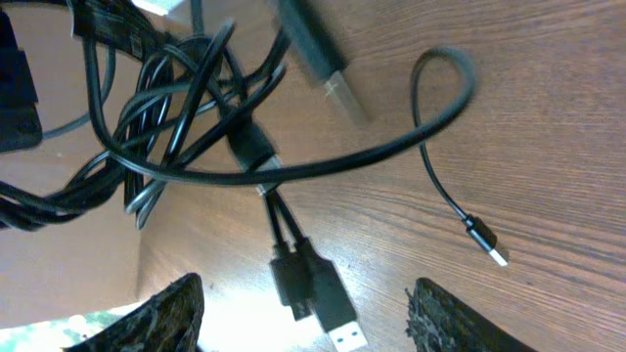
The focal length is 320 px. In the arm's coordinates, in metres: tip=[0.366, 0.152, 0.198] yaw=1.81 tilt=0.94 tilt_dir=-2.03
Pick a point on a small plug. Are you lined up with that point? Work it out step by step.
Small plug: at (486, 240)
Going straight down, the gripper lands at: (511, 245)
Error right in the picture ≈ -0.017 m
Error up in the picture ≈ 0.003 m
Picture right, in the arm's axes = (cos(yaw), sin(yaw)) = (cos(1.81), sin(1.81)) = (-0.237, 0.972)
Picture up, in the arm's axes = (-sin(yaw), cos(yaw)) = (-0.972, -0.237)
Move = error right × picture right + error up × picture up = -0.017 × (-0.237, 0.972) + 0.003 × (-0.972, -0.237) = (0.001, -0.017) m
Target = tip + move = (0.366, 0.152) + (0.001, -0.017) = (0.367, 0.135) m
Distance to move = √(0.001² + (-0.017)²) = 0.017 m
Lined up (within 0.02 m)? 0.017 < 0.02, so yes
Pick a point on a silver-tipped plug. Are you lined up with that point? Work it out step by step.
Silver-tipped plug: at (336, 93)
Going straight down, the gripper lands at: (511, 245)
Error right in the picture ≈ -0.173 m
Error up in the picture ≈ 0.166 m
Picture right, in the arm's axes = (cos(yaw), sin(yaw)) = (cos(1.81), sin(1.81)) = (-0.237, 0.972)
Picture up, in the arm's axes = (-sin(yaw), cos(yaw)) = (-0.972, -0.237)
Move = error right × picture right + error up × picture up = -0.173 × (-0.237, 0.972) + 0.166 × (-0.972, -0.237) = (-0.120, -0.207) m
Target = tip + move = (0.366, 0.152) + (-0.120, -0.207) = (0.246, -0.055) m
Distance to move = √((-0.120)² + (-0.207)²) = 0.239 m
Lined up (within 0.02 m)? 0.239 ≥ 0.02, so no
